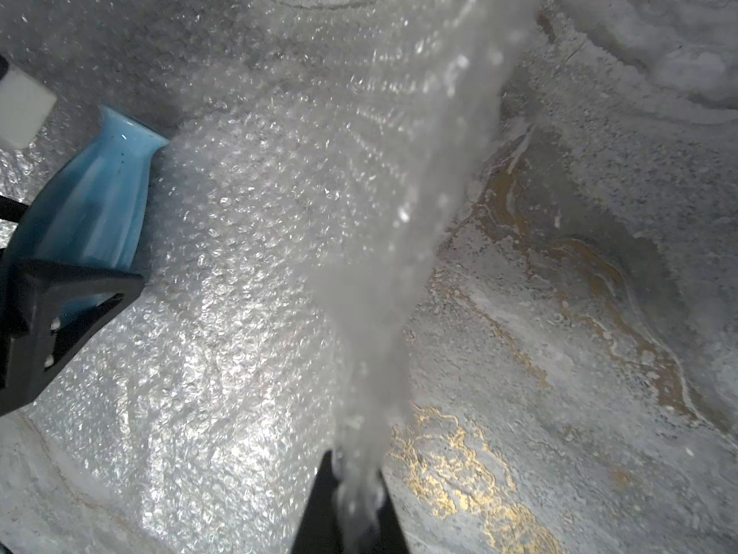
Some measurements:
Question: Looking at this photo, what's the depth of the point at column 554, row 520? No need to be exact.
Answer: 7 inches

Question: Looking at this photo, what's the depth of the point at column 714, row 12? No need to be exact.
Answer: 6 inches

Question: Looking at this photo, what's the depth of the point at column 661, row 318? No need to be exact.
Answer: 7 inches

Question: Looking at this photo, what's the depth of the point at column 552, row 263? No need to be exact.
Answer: 7 inches

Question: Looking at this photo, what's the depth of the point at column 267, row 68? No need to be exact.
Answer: 8 inches

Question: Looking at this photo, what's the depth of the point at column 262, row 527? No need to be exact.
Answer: 9 inches

